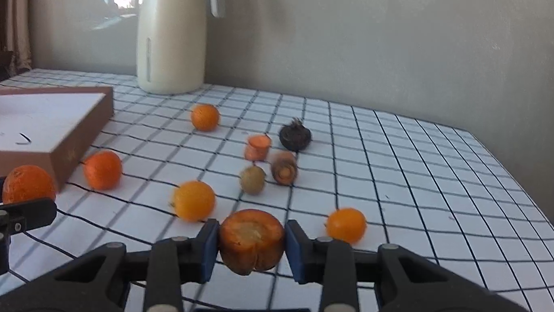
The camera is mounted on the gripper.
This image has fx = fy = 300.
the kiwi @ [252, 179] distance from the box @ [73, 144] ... 19.9 centimetres
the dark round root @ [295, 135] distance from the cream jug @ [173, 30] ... 29.2 centimetres
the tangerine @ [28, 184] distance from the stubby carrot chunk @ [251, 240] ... 15.4 centimetres
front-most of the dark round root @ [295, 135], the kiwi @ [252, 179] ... the kiwi
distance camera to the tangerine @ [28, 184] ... 15.9 centimetres
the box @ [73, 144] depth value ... 28.7 centimetres
